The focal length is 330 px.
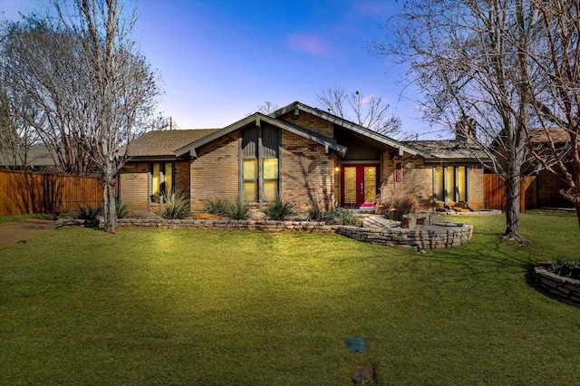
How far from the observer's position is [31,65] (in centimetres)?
1430

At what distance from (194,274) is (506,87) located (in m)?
7.83

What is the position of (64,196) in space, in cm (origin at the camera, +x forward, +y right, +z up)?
(1858, -1280, -18)

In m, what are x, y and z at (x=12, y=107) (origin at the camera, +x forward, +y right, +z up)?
(20.00, -17.00, 5.24)

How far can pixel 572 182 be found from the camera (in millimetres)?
6066

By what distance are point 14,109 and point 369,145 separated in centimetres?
2101

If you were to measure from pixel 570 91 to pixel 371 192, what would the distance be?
13147mm

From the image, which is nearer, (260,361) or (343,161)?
(260,361)

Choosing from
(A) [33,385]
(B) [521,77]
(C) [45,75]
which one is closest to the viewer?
(A) [33,385]

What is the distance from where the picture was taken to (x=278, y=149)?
14.7 metres

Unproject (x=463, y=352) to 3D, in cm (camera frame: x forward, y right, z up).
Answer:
(420, 223, -206)

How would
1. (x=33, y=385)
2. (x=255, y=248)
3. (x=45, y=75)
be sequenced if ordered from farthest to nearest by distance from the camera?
1. (x=45, y=75)
2. (x=255, y=248)
3. (x=33, y=385)

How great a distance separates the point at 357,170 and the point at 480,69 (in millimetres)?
12401

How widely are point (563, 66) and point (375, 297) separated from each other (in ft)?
16.6

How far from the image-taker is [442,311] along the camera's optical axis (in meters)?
5.56

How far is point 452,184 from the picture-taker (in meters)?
18.6

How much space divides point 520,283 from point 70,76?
665 inches

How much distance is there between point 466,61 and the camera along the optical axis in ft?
19.4

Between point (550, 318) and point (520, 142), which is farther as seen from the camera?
point (520, 142)

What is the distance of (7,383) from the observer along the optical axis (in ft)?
11.0

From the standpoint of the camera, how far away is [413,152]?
15758 millimetres

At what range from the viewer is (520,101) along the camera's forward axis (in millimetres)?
7723

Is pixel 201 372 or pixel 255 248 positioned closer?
pixel 201 372
